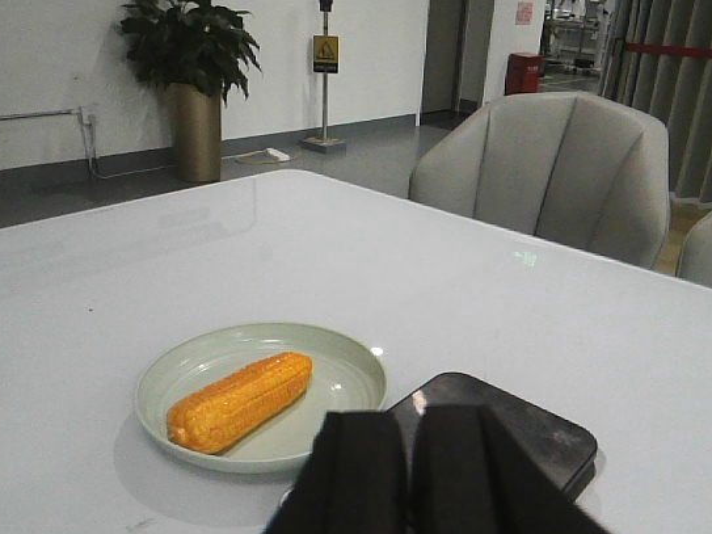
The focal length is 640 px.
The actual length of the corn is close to 12.3 centimeters.
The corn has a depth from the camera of 47.1 centimeters.
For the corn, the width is 4.4 centimeters.
